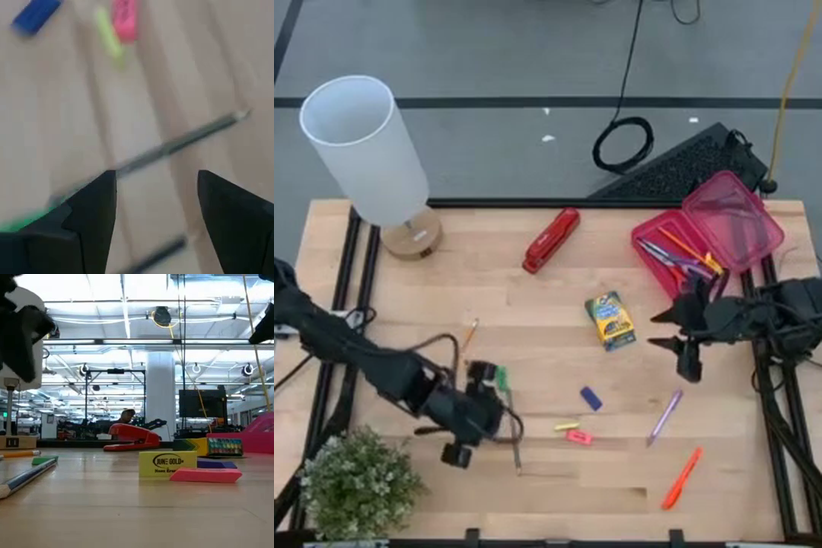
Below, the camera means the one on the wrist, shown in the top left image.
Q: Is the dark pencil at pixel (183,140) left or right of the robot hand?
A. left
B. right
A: B
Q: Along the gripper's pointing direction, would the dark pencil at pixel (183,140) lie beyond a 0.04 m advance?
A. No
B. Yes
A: B
